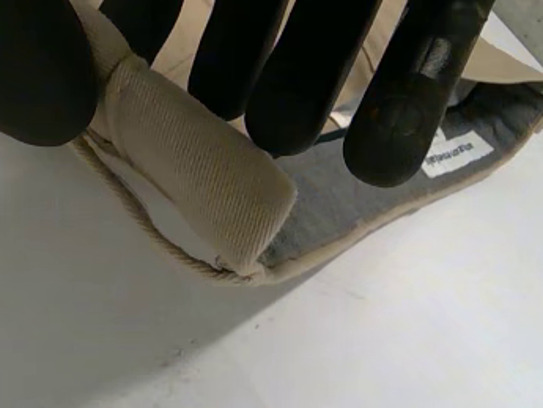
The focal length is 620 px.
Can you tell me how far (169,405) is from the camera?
17.1 cm

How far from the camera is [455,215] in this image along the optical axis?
0.333 meters

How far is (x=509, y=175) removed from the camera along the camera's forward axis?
0.408m

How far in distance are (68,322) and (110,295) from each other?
16 millimetres

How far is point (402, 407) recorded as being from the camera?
0.753 ft

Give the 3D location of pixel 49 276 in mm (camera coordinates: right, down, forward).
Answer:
(-61, 20, 167)

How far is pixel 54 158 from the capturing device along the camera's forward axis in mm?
187

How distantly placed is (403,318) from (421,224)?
63 mm

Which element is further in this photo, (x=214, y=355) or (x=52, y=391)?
(x=214, y=355)

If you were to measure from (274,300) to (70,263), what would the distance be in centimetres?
7.5

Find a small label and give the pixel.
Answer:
[455,152]

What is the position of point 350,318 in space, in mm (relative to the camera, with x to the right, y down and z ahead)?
(28, 42, 237)

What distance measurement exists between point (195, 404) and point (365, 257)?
11.1cm

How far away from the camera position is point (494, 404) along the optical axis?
0.871 feet

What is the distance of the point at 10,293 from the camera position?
0.514 ft

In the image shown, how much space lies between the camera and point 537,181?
435 millimetres
